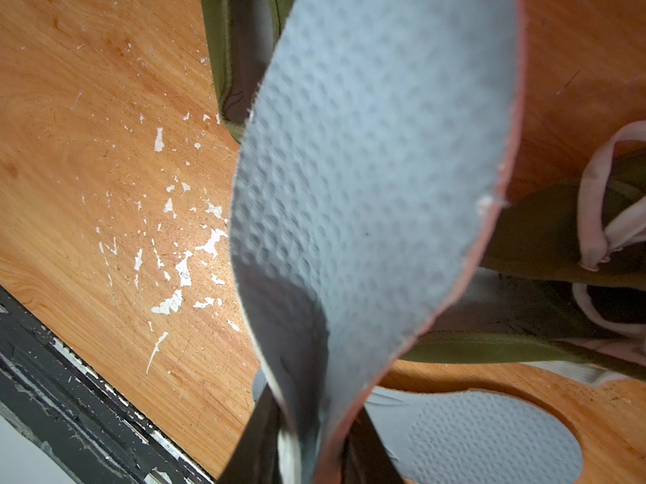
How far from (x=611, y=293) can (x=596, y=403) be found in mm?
125

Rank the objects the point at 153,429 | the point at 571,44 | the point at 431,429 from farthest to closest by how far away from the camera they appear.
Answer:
1. the point at 153,429
2. the point at 431,429
3. the point at 571,44

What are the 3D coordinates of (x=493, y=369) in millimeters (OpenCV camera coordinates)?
(128, 89, 214)

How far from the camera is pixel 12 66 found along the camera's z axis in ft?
0.809

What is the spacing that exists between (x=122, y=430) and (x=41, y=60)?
1.162ft

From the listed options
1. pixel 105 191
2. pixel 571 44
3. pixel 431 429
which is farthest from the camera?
pixel 105 191

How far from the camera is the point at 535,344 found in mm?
139

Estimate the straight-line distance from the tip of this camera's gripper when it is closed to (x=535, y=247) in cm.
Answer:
12.6

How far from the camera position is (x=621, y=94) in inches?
7.06

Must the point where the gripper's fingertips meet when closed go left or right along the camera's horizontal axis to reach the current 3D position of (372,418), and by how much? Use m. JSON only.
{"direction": "right", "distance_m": 0.044}

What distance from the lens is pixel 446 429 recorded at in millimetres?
221

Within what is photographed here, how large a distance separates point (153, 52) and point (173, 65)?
2.2 centimetres

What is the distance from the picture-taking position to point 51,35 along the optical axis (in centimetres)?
23.6

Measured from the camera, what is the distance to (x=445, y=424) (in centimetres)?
22.0

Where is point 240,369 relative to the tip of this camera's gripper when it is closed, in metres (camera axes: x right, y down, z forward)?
(-0.072, 0.060, 0.151)

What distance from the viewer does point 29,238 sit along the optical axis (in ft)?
0.878

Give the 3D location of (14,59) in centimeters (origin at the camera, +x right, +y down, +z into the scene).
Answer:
(-30.2, -16.6, 24.5)

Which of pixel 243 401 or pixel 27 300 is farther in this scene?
pixel 27 300

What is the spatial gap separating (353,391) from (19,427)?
458 millimetres

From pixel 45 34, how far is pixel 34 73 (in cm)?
3.5

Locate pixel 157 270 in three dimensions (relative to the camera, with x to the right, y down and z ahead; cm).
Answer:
(-15.7, 2.5, 24.8)

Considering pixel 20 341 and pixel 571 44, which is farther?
pixel 20 341

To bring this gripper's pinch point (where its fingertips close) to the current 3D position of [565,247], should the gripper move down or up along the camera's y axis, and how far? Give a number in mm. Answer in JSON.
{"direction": "up", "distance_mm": 46}

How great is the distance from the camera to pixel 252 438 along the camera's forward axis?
0.224 ft

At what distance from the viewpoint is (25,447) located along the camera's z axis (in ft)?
0.997

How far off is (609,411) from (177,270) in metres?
0.350
